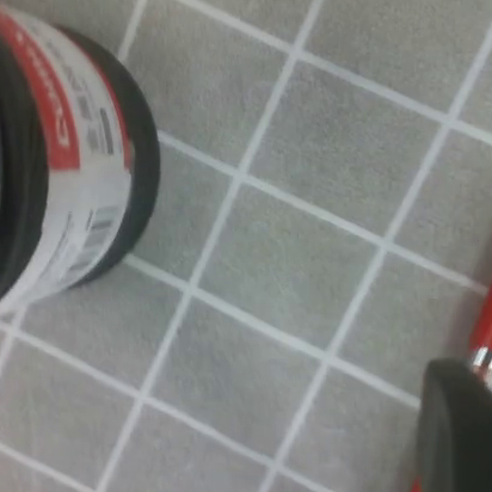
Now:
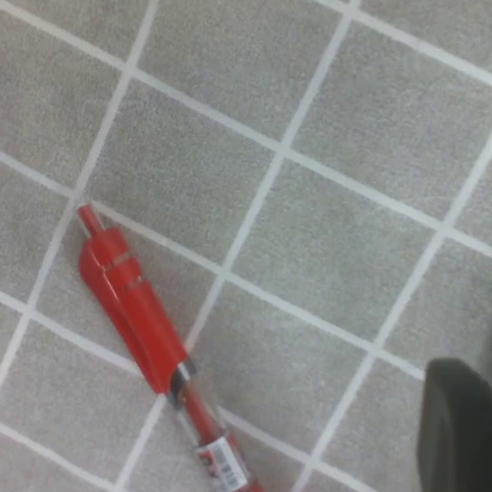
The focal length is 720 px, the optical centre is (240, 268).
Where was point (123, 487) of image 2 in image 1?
[282, 462]
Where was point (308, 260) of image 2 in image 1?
[474, 229]
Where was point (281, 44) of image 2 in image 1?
[447, 20]
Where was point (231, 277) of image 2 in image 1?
[393, 248]
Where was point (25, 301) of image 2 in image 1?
[188, 279]
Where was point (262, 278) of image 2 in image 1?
[426, 249]
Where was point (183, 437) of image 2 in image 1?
[343, 410]
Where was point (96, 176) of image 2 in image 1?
[260, 155]
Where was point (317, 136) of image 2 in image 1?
[483, 107]
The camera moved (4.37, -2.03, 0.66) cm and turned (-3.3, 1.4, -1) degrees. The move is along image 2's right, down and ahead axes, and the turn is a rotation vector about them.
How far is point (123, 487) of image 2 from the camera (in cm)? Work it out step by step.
In image 1: (282, 462)
Lens distortion: small
Corrected for the turn = (282, 462) rotated by (3.3, -1.4, 1) degrees = (261, 419)
Disparity in x = 261 − 123 = 138 px
Pixels from centre = 261 − 240 = 21 px
Depth = (focal length × move right − pixels from centre × move ahead) / disparity = (720 × 4.37 − 21 × 0.66) / 138 = (3146.4 − 13.86) / 138 = 3132.54 / 138 = 22.7 cm
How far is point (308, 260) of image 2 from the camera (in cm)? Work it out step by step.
In image 1: (474, 229)
Lens distortion: small
Corrected for the turn = (474, 229) rotated by (3.3, -1.4, 1) degrees = (457, 192)
Disparity in x = 457 − 308 = 149 px
Pixels from centre = 457 − 240 = 217 px
Depth = (focal length × move right − pixels from centre × move ahead) / disparity = (720 × 4.37 − 217 × 0.66) / 149 = (3146.4 − 143.22) / 149 = 3003.18 / 149 = 20.2 cm
